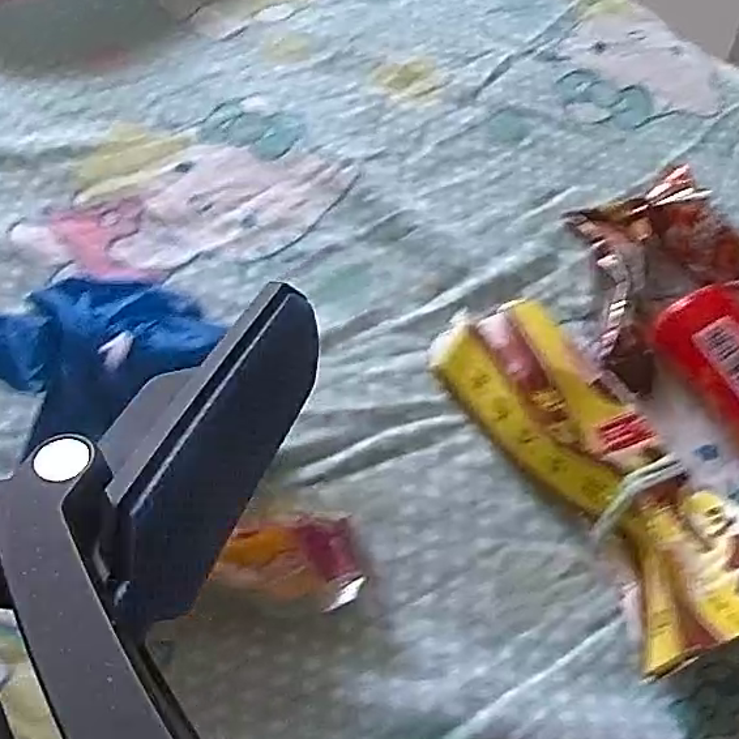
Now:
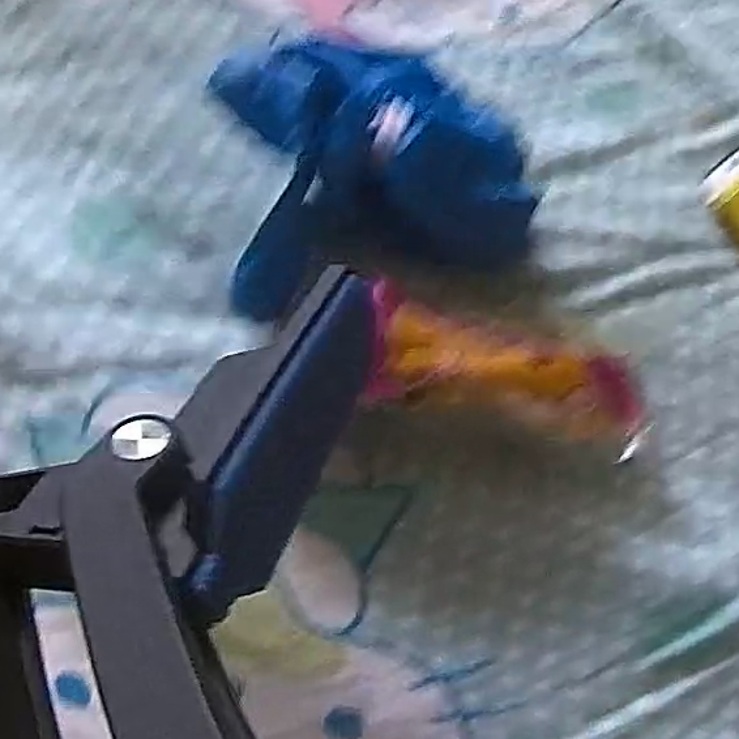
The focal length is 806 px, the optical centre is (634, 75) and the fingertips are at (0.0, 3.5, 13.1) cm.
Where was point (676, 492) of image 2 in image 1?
[402, 635]
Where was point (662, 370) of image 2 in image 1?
[386, 528]
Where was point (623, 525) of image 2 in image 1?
[350, 666]
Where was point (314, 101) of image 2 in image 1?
[45, 345]
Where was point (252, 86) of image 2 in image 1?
out of view
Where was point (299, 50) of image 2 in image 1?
[40, 299]
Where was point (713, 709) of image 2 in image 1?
out of view
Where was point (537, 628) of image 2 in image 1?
out of view
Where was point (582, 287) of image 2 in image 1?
[308, 463]
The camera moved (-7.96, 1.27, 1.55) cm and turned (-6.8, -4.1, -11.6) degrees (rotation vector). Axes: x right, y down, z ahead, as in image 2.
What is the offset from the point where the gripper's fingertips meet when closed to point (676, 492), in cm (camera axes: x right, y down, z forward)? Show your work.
Match in image 1: (402, 635)
Lens distortion: too large to triangulate
Depth ≈ 16.2 cm
Right of the camera ≈ 0.9 cm
Down from the camera ≈ 9.3 cm
From the fingertips = (right, down, depth) − fingertips = (0.9, 9.3, 16.2) − (0.0, 3.5, 13.1) = (0.9, 5.8, 3.1) cm
If I closed now, would that point be between the fingertips? no
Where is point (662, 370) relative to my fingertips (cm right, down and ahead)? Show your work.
Match in image 1: (386, 528)
Lens distortion: too large to triangulate
Depth ≈ 18.4 cm
Right of the camera ≈ 0.7 cm
Down from the camera ≈ 7.1 cm
From the fingertips = (right, down, depth) − fingertips = (0.7, 7.1, 18.4) − (0.0, 3.5, 13.1) = (0.7, 3.6, 5.3) cm
If I closed now, would that point be between the fingertips? no
